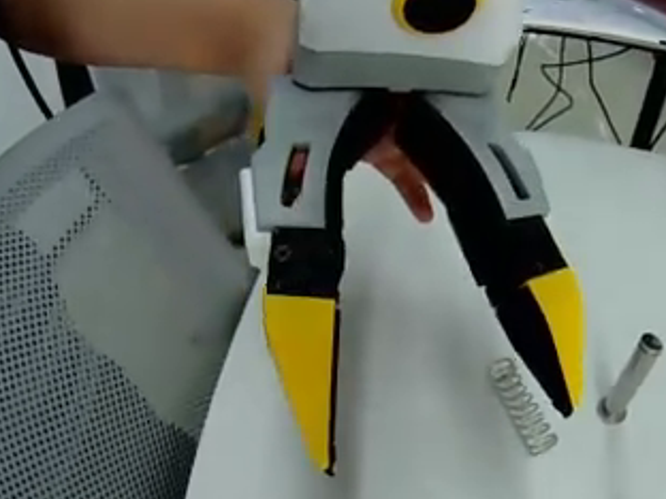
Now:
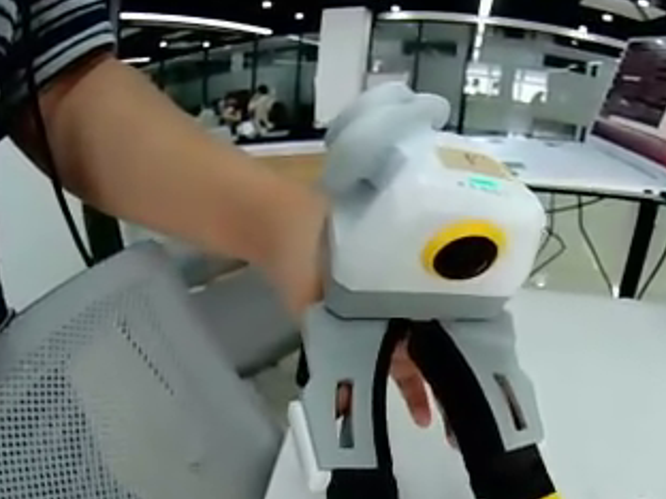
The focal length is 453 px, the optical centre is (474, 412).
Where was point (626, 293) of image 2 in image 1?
[637, 145]
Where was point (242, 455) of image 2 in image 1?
[210, 294]
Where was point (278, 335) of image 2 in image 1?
hidden
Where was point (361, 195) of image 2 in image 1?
out of view
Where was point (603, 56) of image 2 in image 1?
out of view
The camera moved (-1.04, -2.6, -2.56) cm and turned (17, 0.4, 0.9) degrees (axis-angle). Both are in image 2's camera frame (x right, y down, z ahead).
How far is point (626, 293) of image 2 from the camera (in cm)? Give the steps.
In image 1: (637, 145)
Lens distortion: too large to triangulate
Depth by eye: about 82.2 cm
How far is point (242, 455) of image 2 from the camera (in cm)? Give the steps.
In image 1: (210, 294)
Lens distortion: too large to triangulate
Depth by eye: about 27.3 cm
